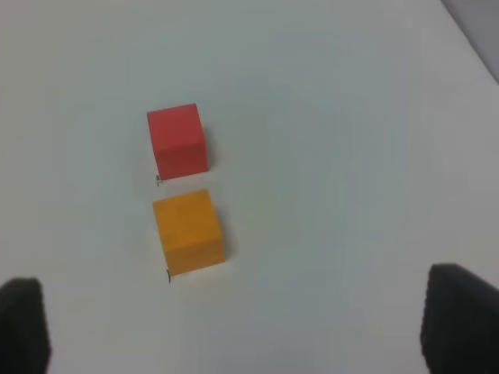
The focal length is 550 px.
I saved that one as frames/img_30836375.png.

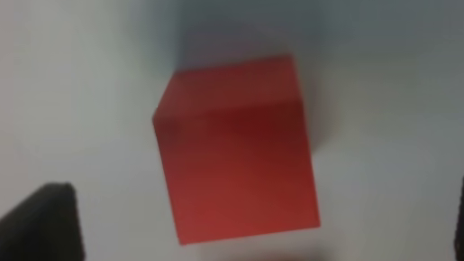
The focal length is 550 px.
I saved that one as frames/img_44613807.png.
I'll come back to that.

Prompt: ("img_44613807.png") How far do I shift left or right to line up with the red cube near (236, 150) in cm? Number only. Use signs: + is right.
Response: -0.4

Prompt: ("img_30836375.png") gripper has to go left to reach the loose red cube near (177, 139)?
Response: Yes

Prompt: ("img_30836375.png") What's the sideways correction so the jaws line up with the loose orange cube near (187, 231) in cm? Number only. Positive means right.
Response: -1.3

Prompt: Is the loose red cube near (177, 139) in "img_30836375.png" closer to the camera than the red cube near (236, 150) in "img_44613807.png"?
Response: No

